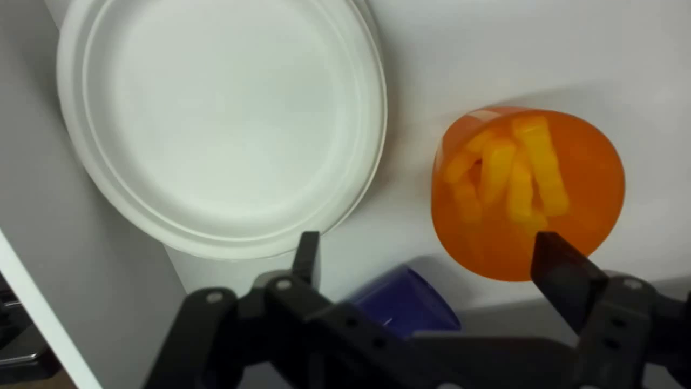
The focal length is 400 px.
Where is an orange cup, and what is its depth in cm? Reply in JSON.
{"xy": [512, 192], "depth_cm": 18.4}
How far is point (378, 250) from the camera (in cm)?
27.8
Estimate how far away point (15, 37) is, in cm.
20.6
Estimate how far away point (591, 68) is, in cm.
21.9
